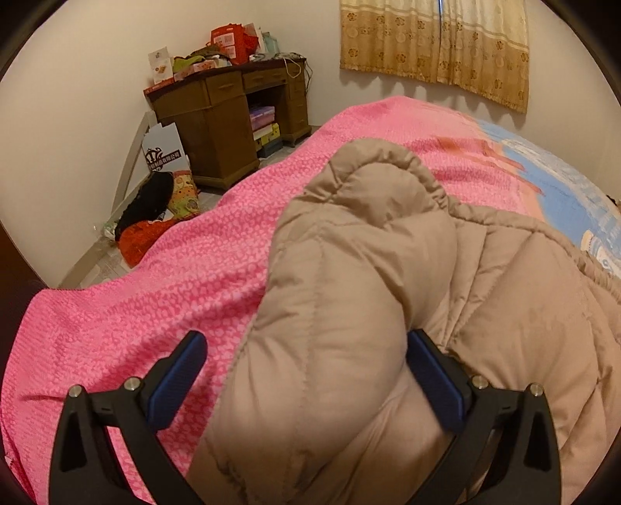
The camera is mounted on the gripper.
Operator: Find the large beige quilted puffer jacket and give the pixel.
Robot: [388, 280]
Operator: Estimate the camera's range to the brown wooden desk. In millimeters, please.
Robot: 1111 millimeters
